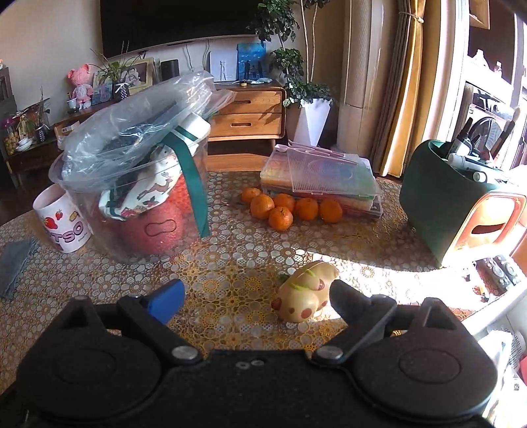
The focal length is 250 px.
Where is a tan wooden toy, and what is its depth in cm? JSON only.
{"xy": [304, 293], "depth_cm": 22.2}
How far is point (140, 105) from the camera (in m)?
0.239
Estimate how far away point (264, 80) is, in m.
1.385
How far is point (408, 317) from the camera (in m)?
0.068
